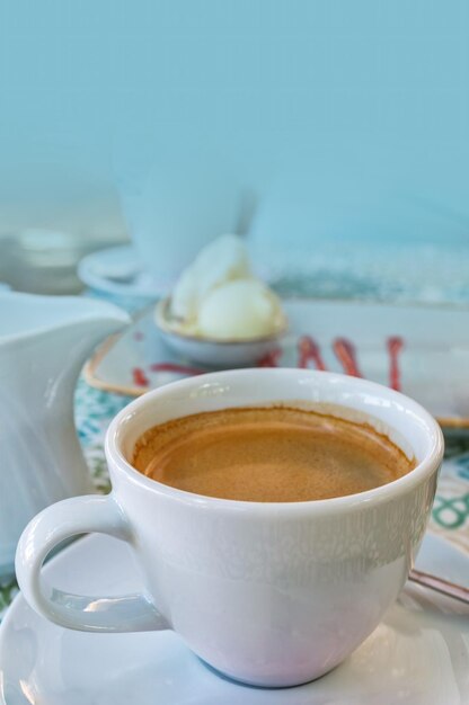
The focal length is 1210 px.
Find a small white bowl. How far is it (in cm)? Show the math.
Pixel: (214, 346)
Edge pixels: (160, 332), (271, 351)
Size in the image = √((271 − 160)² + (351 − 332)²) = 113 px
Actual size ≈ 5.5 cm
Distance = focal length × actual size ÷ size in the image = 1210 × 5.5 ÷ 113 = 58.9 cm
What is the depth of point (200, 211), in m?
0.782
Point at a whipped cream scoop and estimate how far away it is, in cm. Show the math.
Pixel: (224, 295)
Edge pixels: (183, 271), (280, 328)
Size in the image = √((280 − 183)² + (328 − 271)²) = 113 px
Actual size ≈ 5.8 cm
Distance = focal length × actual size ÷ size in the image = 1210 × 5.8 ÷ 113 = 62.1 cm
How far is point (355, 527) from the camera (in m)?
0.349
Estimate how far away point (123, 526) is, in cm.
36.9
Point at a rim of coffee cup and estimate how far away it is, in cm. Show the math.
Pixel: (284, 507)
Edge pixels: (108, 436), (443, 446)
Size in the image = √((443 − 108)² + (446 − 436)²) = 335 px
Actual size ≈ 10.3 cm
Distance = focal length × actual size ÷ size in the image = 1210 × 10.3 ÷ 335 = 37.2 cm
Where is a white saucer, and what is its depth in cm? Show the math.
Pixel: (121, 274)
Edge pixels: (80, 261), (168, 289)
Size in the image = √((168 − 80)² + (289 − 261)²) = 92 px
Actual size ≈ 6.1 cm
Distance = focal length × actual size ÷ size in the image = 1210 × 6.1 ÷ 92 = 80.2 cm
